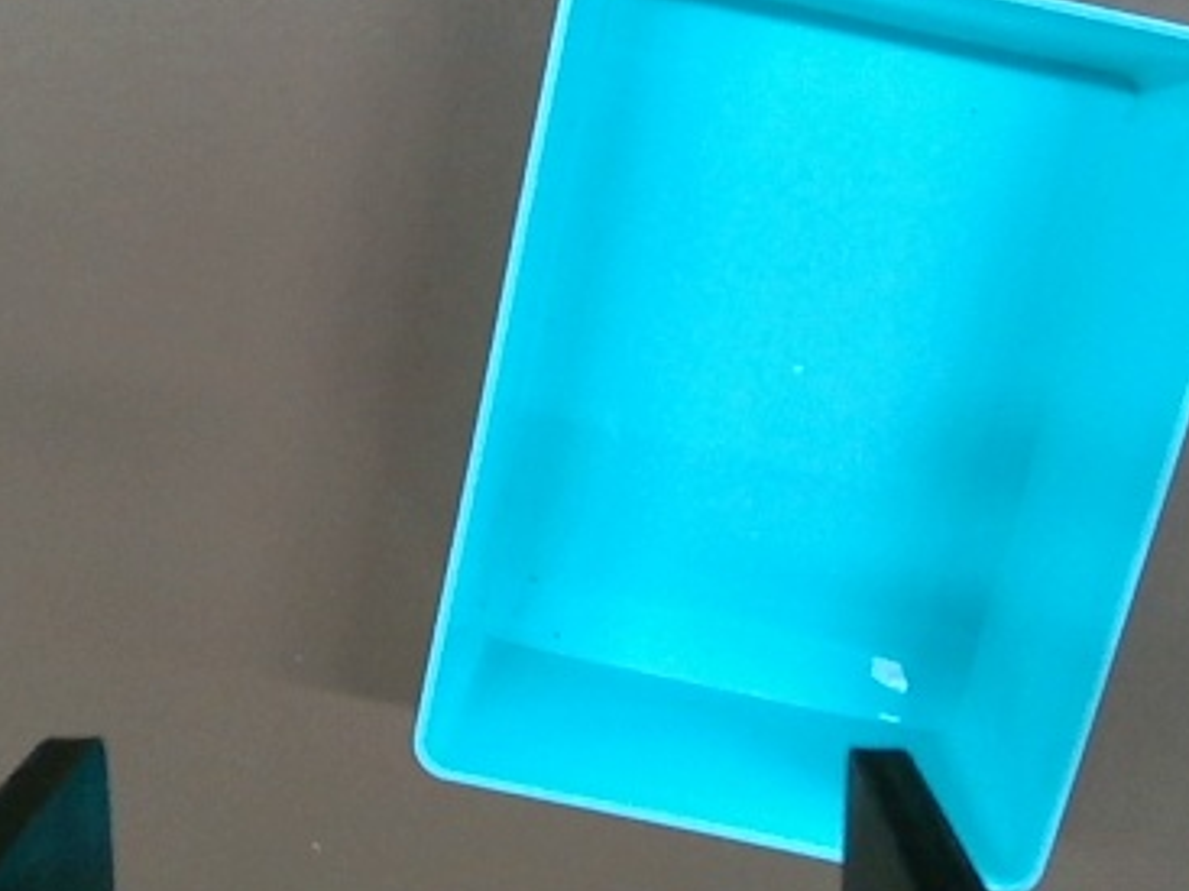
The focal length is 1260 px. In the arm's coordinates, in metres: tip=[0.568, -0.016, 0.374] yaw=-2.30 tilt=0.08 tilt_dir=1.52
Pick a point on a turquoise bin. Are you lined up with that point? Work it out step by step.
Turquoise bin: pixel (597, 351)
Where the gripper would land: (594, 310)
Gap right in the image ~ 0.002 m
Gap up in the image ~ -0.019 m
Image right, in the arm's axes = (cos(yaw), sin(yaw)) = (cos(-2.30), sin(-2.30)) = (-0.666, -0.746)
Image up, in the arm's axes = (-sin(yaw), cos(yaw)) = (0.746, -0.666)
Move = gap right * image right + gap up * image up = 0.002 * (-0.666, -0.746) + (-0.019) * (0.746, -0.666) = (-0.016, 0.011) m
New position = tip + move = (0.568, -0.016) + (-0.016, 0.011) = (0.552, -0.005) m
Length of the move = sqrt((-0.016)**2 + 0.011**2) = 0.019 m
Lined up (within 0.02 m)? 0.019 < 0.02, so yes
